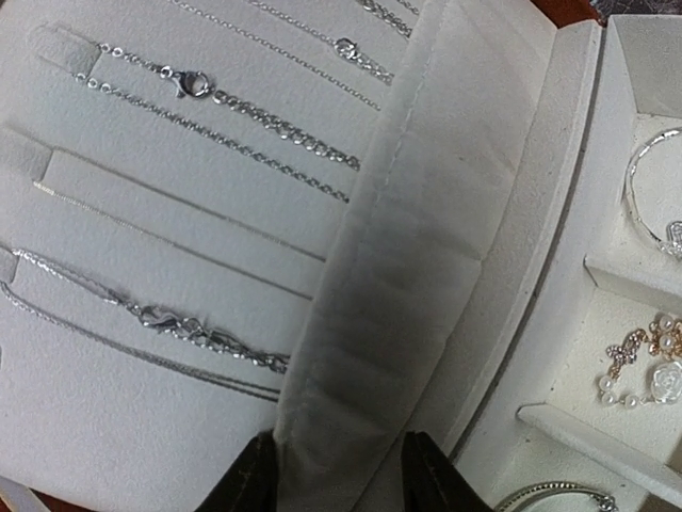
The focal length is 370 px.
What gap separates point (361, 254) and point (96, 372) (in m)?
0.064

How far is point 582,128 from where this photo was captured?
8.9 centimetres

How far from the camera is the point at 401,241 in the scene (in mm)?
84

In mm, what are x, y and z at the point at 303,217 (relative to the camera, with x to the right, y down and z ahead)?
(-6, -8, 76)

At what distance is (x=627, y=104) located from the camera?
104mm

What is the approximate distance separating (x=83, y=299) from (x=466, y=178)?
0.304 feet

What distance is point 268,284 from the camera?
7.5 cm

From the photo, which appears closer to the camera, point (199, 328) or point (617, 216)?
point (199, 328)

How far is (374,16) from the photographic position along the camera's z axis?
78 millimetres

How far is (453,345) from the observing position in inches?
3.65

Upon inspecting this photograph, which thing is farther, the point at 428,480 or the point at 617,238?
the point at 617,238

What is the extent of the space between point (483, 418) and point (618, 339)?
72 mm

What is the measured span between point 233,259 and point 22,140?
52mm

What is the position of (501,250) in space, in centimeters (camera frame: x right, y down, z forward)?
(4.6, -0.2, 9.2)

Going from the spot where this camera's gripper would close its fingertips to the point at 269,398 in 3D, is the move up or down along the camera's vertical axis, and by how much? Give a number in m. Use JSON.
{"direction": "up", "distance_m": 0.021}

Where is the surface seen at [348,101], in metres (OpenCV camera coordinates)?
(0.004, -0.036, 0.079)

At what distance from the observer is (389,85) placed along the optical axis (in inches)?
3.22

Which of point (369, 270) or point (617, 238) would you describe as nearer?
point (369, 270)

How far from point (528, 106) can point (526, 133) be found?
1.0cm

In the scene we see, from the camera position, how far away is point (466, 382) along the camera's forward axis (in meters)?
0.088

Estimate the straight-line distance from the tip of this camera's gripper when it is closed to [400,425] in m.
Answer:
0.018

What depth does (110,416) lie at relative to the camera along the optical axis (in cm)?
6.6

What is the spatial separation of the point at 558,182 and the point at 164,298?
0.102 meters

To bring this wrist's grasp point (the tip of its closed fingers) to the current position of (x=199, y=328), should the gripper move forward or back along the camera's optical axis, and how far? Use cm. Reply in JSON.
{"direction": "back", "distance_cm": 2.1}

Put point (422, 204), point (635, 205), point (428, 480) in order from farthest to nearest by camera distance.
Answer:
point (635, 205) > point (422, 204) > point (428, 480)

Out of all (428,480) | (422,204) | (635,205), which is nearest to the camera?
(428,480)

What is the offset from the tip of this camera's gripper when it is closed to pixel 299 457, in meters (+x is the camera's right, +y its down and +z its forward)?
(-0.010, -0.004, -0.011)
